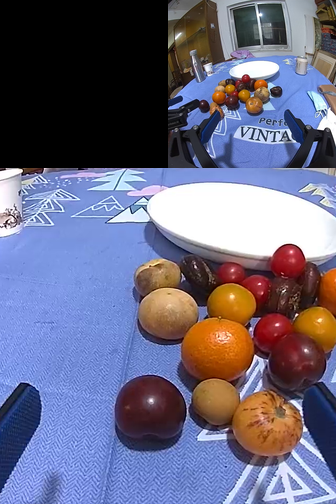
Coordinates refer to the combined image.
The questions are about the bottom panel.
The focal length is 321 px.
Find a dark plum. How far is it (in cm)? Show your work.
Location: (150, 406)
Edges: (114, 408), (186, 408)
Span in the image = 186 − 114 = 72 px
Actual span ≈ 3.9 cm
Distance from the camera = focal length × actual span / span in the image = 321 × 3.9 / 72 = 17.4 cm
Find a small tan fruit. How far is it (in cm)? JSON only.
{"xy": [214, 400], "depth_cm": 17.7}
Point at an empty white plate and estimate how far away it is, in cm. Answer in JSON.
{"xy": [243, 222], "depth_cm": 42.9}
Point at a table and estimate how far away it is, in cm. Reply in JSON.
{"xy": [19, 319], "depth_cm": 25.9}
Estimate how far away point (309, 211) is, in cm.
43.4
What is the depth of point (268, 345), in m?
0.23
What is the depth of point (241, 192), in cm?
48.6
